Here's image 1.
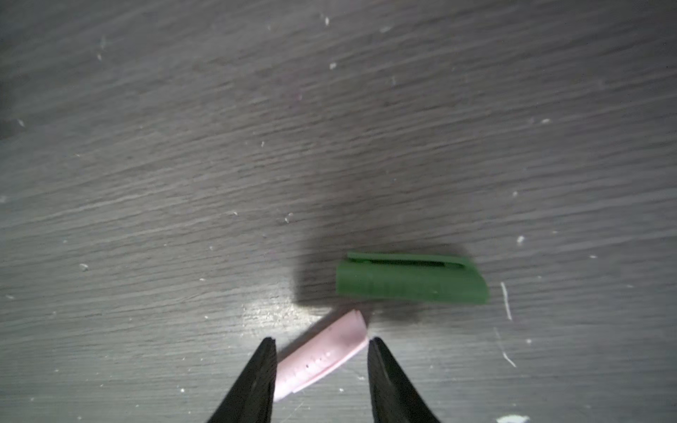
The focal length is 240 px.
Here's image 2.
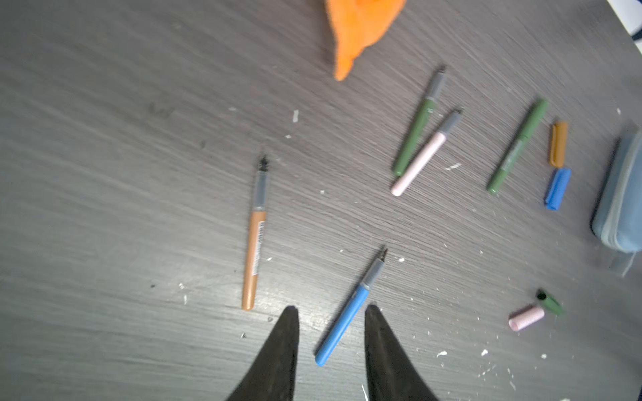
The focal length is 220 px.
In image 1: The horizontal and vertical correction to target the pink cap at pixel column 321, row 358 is 0.000 metres to the right and 0.013 metres down.
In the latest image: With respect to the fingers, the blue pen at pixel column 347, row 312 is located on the right.
